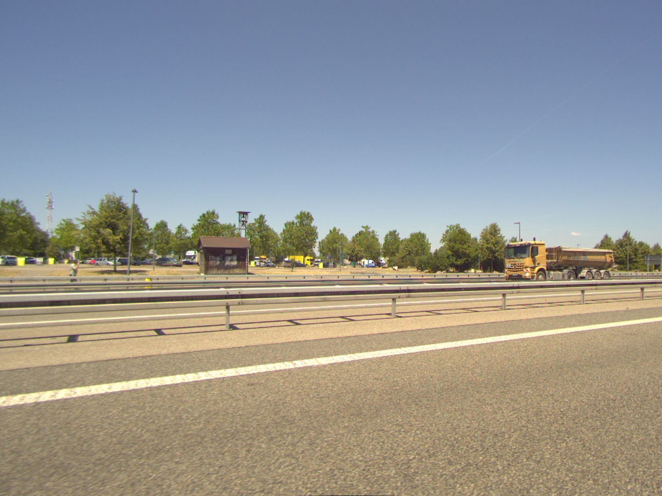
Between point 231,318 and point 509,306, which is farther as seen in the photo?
point 509,306

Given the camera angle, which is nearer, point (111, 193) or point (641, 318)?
point (641, 318)

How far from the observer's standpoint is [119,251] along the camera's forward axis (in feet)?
126

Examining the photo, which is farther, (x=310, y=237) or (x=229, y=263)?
(x=310, y=237)

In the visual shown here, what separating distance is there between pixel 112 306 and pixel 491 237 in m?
62.0

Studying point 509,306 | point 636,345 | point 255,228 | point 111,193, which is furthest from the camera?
point 255,228

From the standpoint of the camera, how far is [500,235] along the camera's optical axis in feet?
206

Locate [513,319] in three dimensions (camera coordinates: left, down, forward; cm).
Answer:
(-420, 158, 914)

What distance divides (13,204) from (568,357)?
3457 inches

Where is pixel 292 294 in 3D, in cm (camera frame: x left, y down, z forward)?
(78, 92, 835)

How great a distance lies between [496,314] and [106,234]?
121 feet

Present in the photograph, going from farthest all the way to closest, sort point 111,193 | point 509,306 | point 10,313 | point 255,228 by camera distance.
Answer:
point 255,228 → point 111,193 → point 509,306 → point 10,313

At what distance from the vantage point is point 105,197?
128ft

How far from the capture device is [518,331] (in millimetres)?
7832

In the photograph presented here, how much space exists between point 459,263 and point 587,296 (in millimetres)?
43712

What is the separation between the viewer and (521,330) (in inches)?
309

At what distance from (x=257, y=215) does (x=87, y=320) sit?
61.6 meters

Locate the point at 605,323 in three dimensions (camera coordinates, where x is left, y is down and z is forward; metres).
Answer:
(-6.13, 1.63, 8.78)

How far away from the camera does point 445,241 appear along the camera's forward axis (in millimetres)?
72059

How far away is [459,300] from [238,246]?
3202cm

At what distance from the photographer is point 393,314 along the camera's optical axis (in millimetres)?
9919

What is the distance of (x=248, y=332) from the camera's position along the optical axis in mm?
7718

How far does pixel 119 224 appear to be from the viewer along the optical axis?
125 feet
